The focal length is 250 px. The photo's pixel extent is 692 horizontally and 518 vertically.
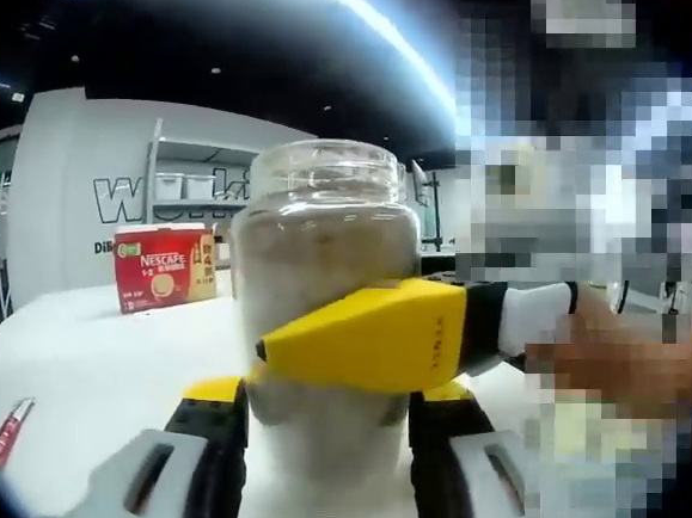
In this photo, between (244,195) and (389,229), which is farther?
(244,195)

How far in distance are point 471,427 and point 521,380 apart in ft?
0.63

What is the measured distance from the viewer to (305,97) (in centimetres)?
258.5

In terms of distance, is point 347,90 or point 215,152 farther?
point 347,90

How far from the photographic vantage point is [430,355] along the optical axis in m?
0.06

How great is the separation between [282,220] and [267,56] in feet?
8.57

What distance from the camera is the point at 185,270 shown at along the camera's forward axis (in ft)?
1.61

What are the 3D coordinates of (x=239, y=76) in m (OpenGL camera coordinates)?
(-1.072, 1.893, -1.934)

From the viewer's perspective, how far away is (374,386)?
0.06 metres

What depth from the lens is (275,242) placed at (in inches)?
2.88

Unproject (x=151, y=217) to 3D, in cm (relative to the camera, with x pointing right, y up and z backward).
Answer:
(-153.6, 33.8, -154.7)

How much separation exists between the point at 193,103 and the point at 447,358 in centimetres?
330.0

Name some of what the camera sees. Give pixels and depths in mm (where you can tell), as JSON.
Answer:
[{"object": "white counter", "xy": [83, 369]}, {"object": "red Nescafe box", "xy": [164, 266], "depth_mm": 452}]

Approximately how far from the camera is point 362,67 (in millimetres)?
2065

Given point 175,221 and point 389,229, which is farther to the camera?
point 175,221

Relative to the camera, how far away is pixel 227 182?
104.30 inches

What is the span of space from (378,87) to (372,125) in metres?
1.02

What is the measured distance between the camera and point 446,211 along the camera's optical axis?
4.66 metres
